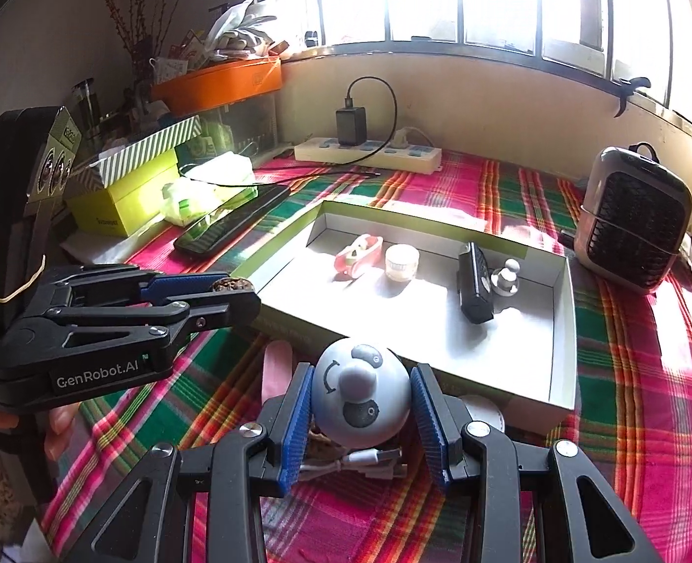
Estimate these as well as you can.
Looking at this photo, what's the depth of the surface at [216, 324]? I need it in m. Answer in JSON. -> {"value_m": 0.137}
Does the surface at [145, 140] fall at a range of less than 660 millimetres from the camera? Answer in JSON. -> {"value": true}
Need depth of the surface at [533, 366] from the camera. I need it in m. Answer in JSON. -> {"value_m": 0.174}
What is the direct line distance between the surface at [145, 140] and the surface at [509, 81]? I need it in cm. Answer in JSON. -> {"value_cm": 59.2}
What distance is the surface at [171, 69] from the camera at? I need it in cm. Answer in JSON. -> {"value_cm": 41.3}
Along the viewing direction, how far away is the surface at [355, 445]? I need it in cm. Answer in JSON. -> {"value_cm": 10.3}
